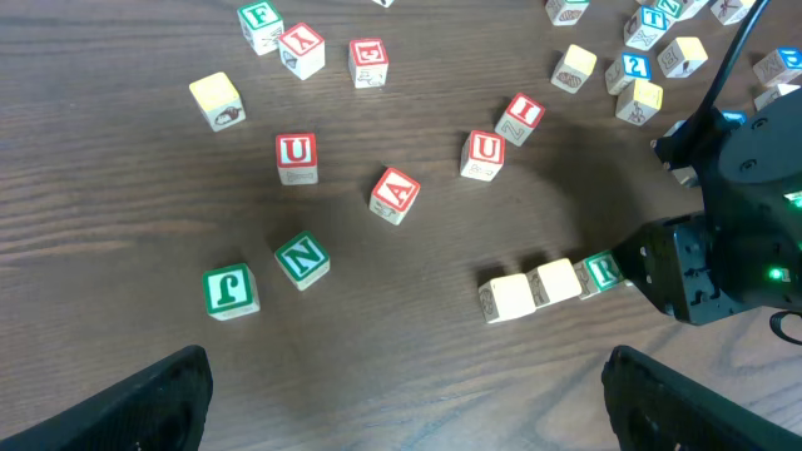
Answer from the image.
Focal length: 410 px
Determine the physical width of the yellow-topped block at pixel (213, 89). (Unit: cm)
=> 3.0 centimeters
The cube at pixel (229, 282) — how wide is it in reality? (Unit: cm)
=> 3.2 centimeters
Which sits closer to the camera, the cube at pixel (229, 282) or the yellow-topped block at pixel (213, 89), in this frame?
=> the cube
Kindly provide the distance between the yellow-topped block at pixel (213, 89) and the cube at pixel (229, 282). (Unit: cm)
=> 16.0 centimeters
